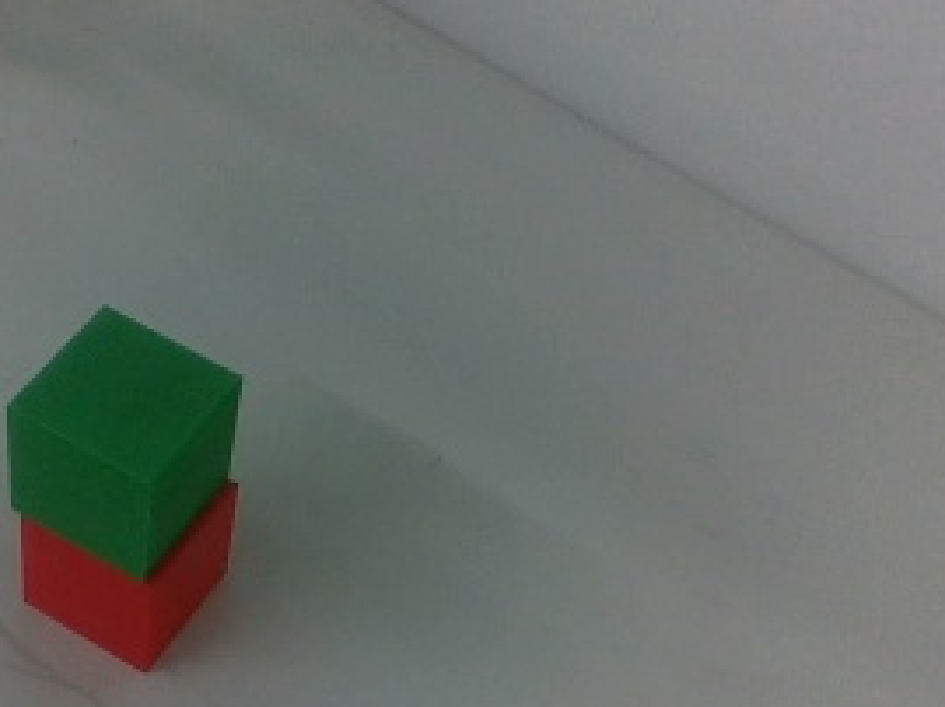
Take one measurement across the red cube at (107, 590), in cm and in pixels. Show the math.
Actual span ≈ 6.6 cm
Endpoints: (30, 604), (227, 570)
Apparent span = √((227 − 30)² + (604 − 570)²) = 200 px
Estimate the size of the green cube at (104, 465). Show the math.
Actual span ≈ 6.7 cm
Endpoints: (64, 538), (171, 345)
Apparent span = √((171 − 64)² + (538 − 345)²) = 221 px
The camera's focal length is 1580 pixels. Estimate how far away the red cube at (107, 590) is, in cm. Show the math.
Distance from the camera = focal length × actual span ÷ apparent span = 1580 × 6.6 ÷ 200 = 52.1 cm
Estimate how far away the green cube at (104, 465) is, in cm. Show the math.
Distance from the camera = focal length × actual span ÷ apparent span = 1580 × 6.7 ÷ 221 = 47.9 cm
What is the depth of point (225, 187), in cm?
66.9
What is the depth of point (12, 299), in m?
0.613
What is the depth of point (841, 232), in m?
0.683
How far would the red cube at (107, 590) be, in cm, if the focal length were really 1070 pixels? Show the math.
Distance from the camera = focal length × actual span ÷ apparent span = 1070 × 6.6 ÷ 200 = 35.3 cm
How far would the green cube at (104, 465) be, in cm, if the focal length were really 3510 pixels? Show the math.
Distance from the camera = focal length × actual span ÷ apparent span = 3510 × 6.7 ÷ 221 = 106.4 cm
